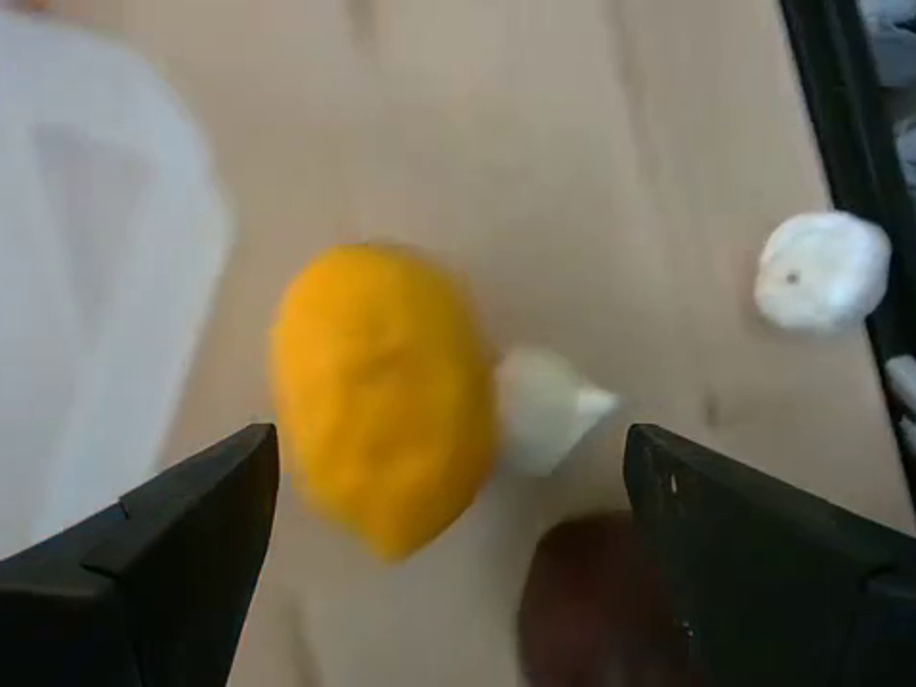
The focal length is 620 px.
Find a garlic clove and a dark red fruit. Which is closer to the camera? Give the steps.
Garlic clove: at (554, 405), depth ≈ 18.4 cm
Dark red fruit: at (609, 602), depth ≈ 14.5 cm
Compare the depths: 14.5 < 18.4
Closer to the camera: dark red fruit
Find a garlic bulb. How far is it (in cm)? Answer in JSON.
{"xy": [821, 271], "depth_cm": 15.9}
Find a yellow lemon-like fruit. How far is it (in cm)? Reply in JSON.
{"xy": [382, 420], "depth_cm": 13.5}
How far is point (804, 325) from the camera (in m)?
0.16
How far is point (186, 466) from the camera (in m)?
0.09
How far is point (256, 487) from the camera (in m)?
0.10
